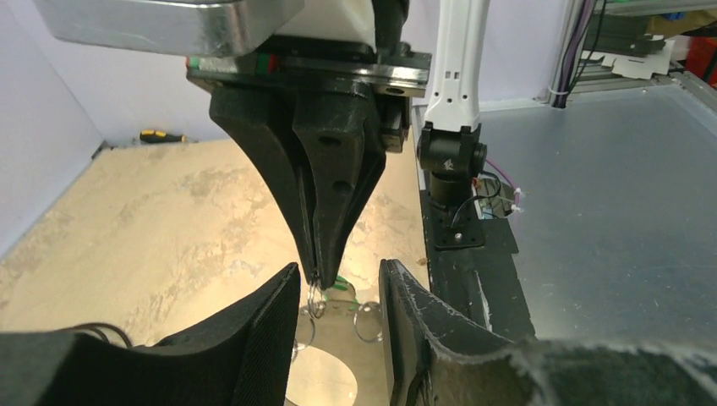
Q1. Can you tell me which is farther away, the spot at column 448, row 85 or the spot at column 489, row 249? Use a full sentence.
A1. Of the spot at column 448, row 85 and the spot at column 489, row 249, the more remote from the camera is the spot at column 489, row 249.

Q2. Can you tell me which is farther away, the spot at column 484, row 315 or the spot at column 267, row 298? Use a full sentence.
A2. Of the spot at column 484, row 315 and the spot at column 267, row 298, the more remote from the camera is the spot at column 484, row 315.

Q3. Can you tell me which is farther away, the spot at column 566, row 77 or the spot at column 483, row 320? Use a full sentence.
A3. Of the spot at column 566, row 77 and the spot at column 483, row 320, the more remote from the camera is the spot at column 566, row 77.

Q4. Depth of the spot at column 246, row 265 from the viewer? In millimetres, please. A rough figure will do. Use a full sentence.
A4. The image puts the spot at column 246, row 265 at a depth of 541 mm.

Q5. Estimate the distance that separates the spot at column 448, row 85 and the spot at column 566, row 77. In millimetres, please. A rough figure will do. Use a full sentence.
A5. Measured point to point, the spot at column 448, row 85 and the spot at column 566, row 77 are 413 mm apart.

